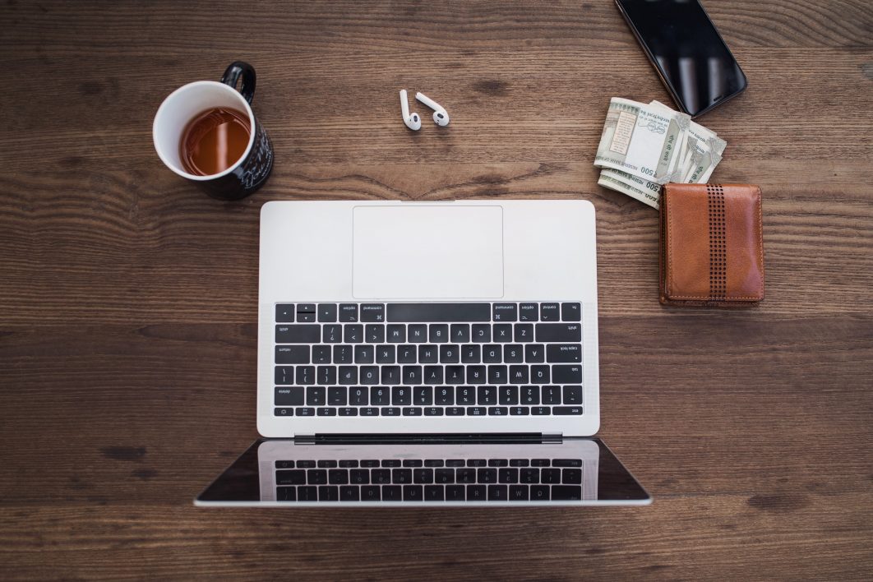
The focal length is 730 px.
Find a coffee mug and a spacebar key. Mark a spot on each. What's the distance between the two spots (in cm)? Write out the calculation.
Coffee mug: pixel (206, 101), depth ~ 63.6 cm
Spacebar key: pixel (437, 311), depth ~ 65.3 cm
Difference in the image plane ~ 27.4 cm
Depth difference = 65.3 - 63.6 = 1.7 cm
Total distance = sqrt(difference in the image plane**2 + depth difference**2) = sqrt(27.4**2 + 1.7**2) = 27.5 cm
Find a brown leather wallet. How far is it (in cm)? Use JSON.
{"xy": [712, 245], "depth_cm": 66.6}
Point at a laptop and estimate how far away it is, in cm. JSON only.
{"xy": [428, 360], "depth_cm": 64.8}
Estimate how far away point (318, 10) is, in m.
0.70
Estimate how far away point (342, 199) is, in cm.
69.0
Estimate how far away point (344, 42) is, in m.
0.70
